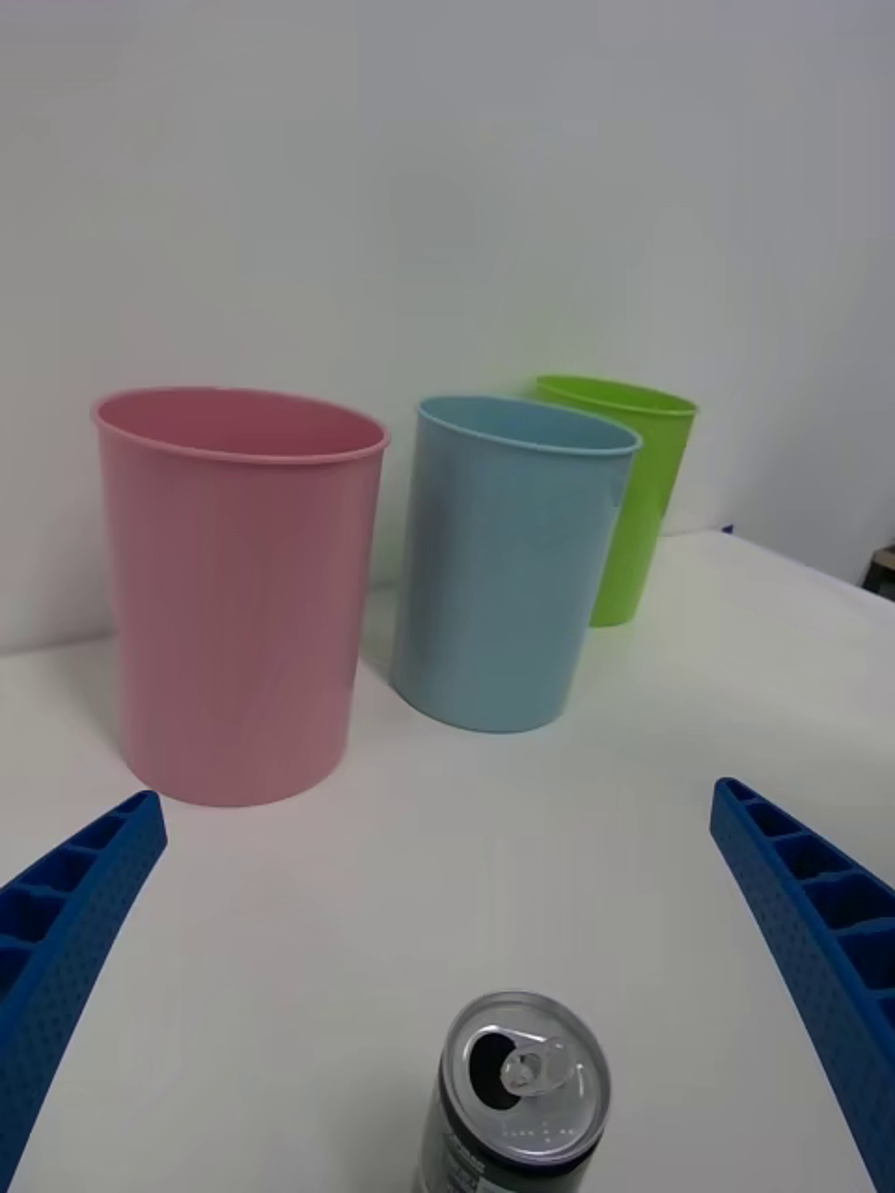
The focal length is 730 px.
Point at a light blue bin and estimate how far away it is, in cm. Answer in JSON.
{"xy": [508, 532], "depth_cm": 49.3}
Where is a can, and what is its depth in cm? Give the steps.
Pixel: (511, 1091)
Edges: (437, 1084), (604, 1121)
Apparent size = sqrt((604 - 437)**2 + (1121 - 1084)**2) = 171 px
Physical size ~ 5.0 cm
Depth = focal length * physical size / apparent size = 730 * 5.0 / 171 = 21.3 cm
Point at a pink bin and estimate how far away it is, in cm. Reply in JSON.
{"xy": [241, 562], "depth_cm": 38.0}
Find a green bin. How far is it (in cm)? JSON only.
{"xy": [662, 429], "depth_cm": 66.2}
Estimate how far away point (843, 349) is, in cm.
107.2
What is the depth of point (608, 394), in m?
0.794
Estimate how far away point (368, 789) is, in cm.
48.5
